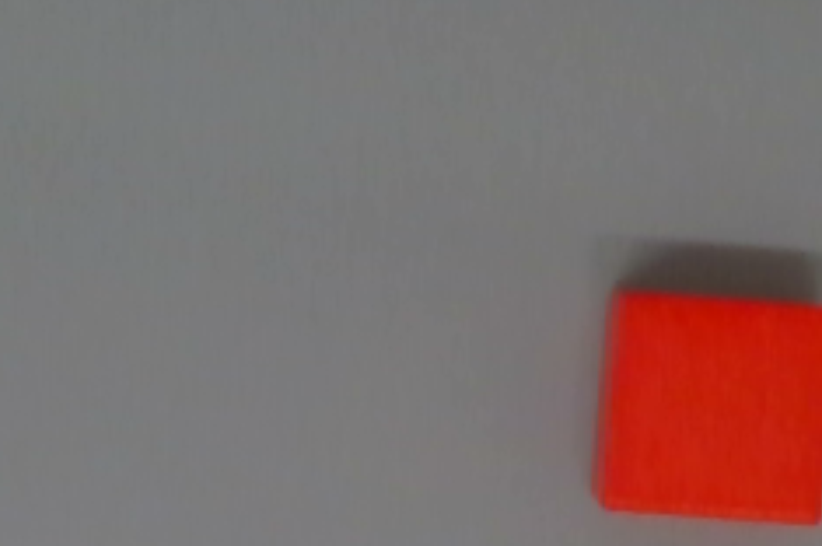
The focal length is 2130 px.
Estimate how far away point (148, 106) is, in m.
0.437
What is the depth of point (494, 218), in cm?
44.0
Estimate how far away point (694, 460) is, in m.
0.422
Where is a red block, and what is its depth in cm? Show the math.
Pixel: (722, 386)
Edge pixels: (709, 514), (727, 298)
Apparent size = sqrt((727 - 709)**2 + (514 - 298)**2) = 217 px
Actual size ~ 4.3 cm
Distance = focal length * actual size / apparent size = 2130 * 4.3 / 217 = 42.2 cm
